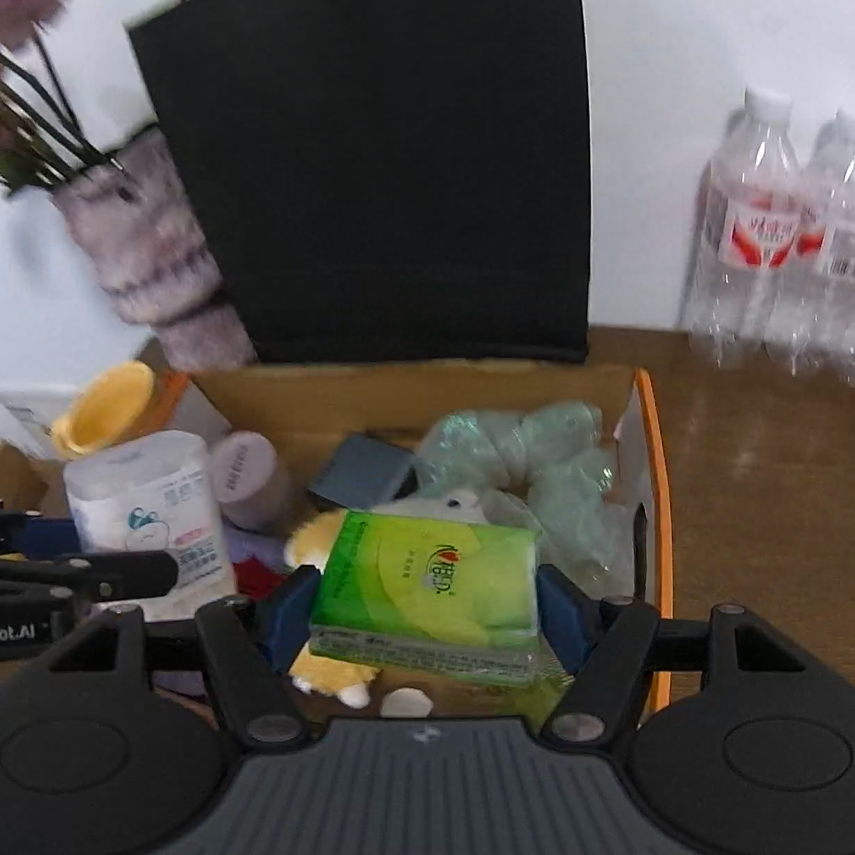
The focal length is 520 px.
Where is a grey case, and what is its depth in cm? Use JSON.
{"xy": [362, 477], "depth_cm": 32.7}
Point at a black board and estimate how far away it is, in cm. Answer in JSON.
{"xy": [372, 161], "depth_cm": 24.6}
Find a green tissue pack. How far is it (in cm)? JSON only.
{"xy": [428, 591], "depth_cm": 12.9}
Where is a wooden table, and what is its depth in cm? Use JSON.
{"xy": [809, 473], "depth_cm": 30.9}
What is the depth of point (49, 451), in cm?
103.0
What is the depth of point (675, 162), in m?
0.296
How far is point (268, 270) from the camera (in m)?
0.327
